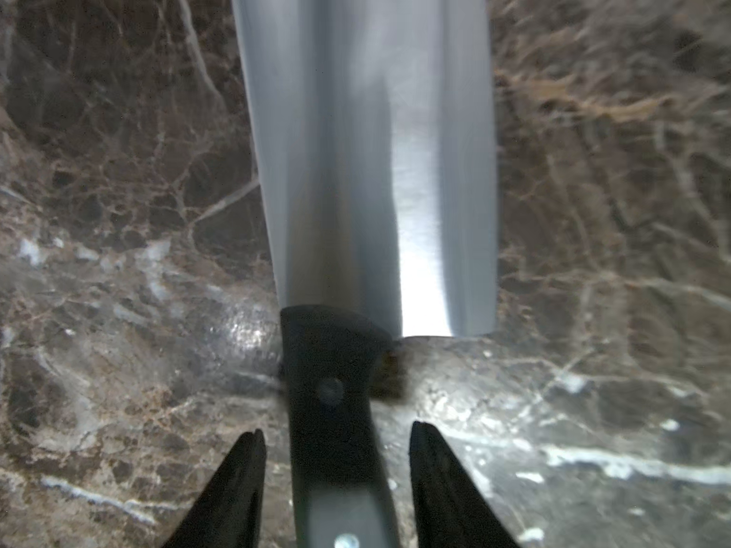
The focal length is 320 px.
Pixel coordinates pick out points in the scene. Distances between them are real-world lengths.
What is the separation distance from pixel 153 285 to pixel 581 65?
0.14 meters

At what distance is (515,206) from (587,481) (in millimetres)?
93

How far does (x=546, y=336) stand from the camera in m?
0.11

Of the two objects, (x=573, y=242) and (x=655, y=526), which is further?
(x=655, y=526)

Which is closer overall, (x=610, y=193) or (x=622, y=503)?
(x=610, y=193)

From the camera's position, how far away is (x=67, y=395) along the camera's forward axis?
10.7cm

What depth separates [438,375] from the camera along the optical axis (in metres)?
0.11

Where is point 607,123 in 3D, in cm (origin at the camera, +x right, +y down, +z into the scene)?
(6.5, -3.9, 9.5)

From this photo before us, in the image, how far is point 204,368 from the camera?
0.349 ft

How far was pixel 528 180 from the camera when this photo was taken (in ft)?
0.32

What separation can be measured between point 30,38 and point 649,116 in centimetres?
17.6

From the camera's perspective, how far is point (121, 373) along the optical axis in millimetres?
106

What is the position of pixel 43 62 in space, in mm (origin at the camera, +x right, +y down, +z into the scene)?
(-95, -59, 83)

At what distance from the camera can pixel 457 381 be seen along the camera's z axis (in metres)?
0.11

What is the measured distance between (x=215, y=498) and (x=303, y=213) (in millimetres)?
70

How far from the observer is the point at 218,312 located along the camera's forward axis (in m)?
0.10

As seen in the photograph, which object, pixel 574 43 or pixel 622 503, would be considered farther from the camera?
pixel 622 503

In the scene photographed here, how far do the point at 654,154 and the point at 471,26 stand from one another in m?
0.06

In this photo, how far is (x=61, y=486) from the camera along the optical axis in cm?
11.5

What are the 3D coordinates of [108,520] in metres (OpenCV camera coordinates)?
(-0.102, 0.092, 0.119)

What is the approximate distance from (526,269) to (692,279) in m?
0.05
